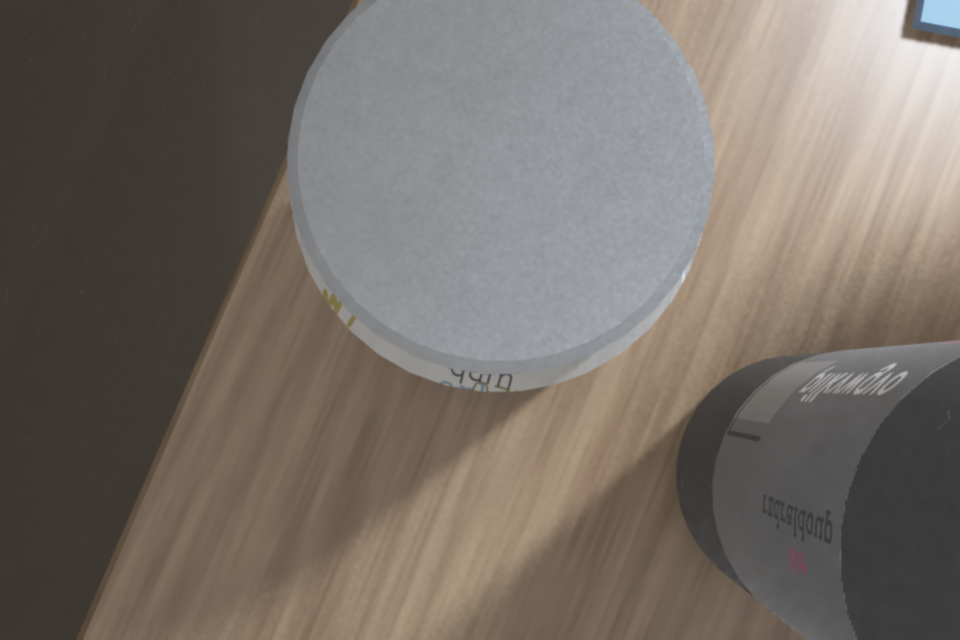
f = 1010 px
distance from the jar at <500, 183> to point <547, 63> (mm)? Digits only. 20
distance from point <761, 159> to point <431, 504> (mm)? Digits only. 119
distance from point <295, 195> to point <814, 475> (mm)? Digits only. 90
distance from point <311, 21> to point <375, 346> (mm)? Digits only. 692
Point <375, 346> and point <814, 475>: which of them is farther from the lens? point <375, 346>
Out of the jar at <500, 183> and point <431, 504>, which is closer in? jar at <500, 183>
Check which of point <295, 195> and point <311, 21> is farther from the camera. point <311, 21>
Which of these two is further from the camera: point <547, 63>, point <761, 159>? point <761, 159>
